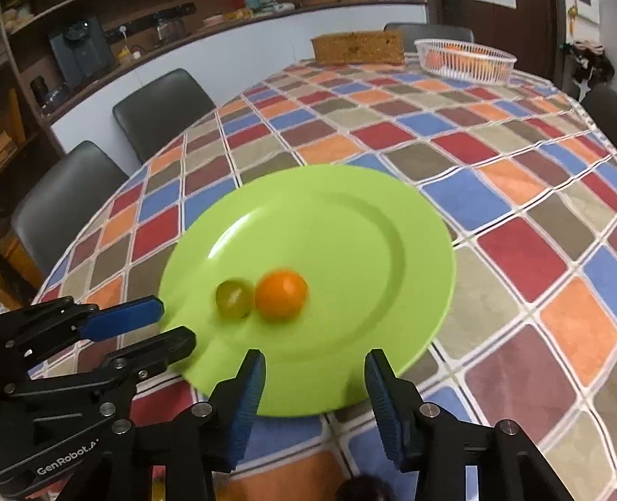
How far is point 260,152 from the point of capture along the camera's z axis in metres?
0.363

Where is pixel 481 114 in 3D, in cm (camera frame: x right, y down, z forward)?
(26.9, -22.4, 34.9)

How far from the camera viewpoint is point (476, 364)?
0.444ft

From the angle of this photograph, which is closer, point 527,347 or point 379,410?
point 379,410

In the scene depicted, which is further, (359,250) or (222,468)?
(359,250)

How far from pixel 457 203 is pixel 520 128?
25.8 cm

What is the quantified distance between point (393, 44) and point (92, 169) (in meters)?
0.913

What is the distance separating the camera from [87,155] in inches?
24.28

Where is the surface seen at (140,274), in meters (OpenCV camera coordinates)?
(-0.175, 0.020, 0.256)

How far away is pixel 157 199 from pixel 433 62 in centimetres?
66.7

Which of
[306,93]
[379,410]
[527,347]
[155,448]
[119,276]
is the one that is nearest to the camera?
[155,448]

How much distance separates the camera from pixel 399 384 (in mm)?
88

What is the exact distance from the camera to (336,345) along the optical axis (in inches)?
6.17

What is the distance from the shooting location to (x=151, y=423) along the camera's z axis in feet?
0.488

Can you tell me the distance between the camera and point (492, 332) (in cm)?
14.6

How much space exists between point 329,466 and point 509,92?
71.2 centimetres

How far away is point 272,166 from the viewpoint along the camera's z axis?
32.8 cm

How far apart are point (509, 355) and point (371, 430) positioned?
3.81 inches

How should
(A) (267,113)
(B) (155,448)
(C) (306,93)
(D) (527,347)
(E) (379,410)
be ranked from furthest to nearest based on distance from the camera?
1. (C) (306,93)
2. (A) (267,113)
3. (D) (527,347)
4. (E) (379,410)
5. (B) (155,448)

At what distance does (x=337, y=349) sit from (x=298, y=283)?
0.154ft

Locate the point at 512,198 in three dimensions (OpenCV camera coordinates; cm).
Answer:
(19.6, -5.6, 21.8)

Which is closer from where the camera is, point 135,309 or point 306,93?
point 135,309

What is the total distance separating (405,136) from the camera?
1.057 ft
